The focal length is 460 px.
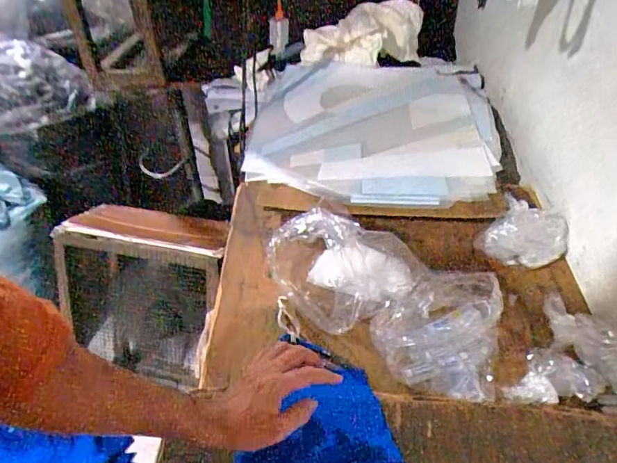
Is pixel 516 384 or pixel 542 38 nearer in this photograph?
pixel 516 384

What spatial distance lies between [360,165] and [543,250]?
14.66 inches

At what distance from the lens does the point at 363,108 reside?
1.07m

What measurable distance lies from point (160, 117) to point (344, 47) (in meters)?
0.70

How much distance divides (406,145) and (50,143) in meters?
1.07

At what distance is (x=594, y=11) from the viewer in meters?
0.73

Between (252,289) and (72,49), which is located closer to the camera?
(252,289)

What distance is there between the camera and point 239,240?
890 mm

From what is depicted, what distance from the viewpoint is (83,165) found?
1420mm

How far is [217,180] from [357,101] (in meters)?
1.07

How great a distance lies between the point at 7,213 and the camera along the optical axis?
134.9cm

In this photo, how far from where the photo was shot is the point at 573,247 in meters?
0.80

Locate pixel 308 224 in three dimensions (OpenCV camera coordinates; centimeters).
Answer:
(-0.1, -1.0, 71.7)

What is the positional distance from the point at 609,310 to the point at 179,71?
49.53 inches

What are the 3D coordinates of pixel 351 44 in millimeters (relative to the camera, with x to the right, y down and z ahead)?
(108, -472, 1170)

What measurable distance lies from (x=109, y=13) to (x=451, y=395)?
168.4 centimetres

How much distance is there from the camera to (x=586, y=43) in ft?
2.56

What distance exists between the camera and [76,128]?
1.37 metres

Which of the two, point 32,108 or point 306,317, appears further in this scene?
point 32,108

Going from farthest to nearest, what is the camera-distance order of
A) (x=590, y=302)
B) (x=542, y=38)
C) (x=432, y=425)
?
(x=542, y=38)
(x=590, y=302)
(x=432, y=425)

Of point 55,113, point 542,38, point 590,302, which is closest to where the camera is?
point 590,302

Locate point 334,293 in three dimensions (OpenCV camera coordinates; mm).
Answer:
(42, 101, 749)

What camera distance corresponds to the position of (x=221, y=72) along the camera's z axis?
4.547ft
